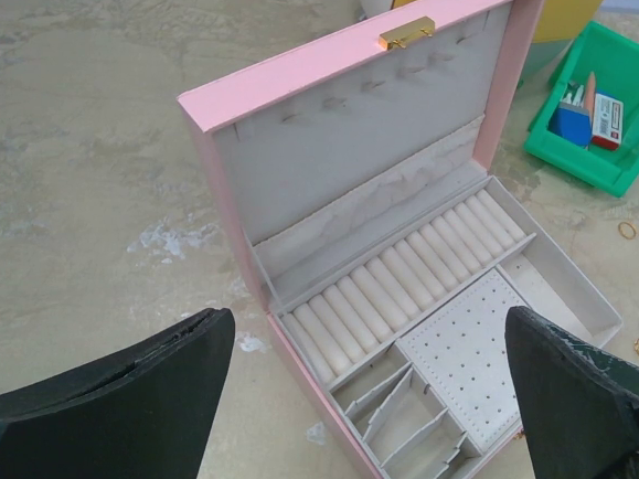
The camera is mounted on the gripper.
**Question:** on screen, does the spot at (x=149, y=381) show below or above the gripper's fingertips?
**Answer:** Below

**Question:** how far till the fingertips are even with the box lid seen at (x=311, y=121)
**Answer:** Around 0.138 m

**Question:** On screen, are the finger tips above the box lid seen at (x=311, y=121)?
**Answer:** No

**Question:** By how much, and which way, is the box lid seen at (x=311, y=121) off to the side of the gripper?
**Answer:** Left by 0.036 m

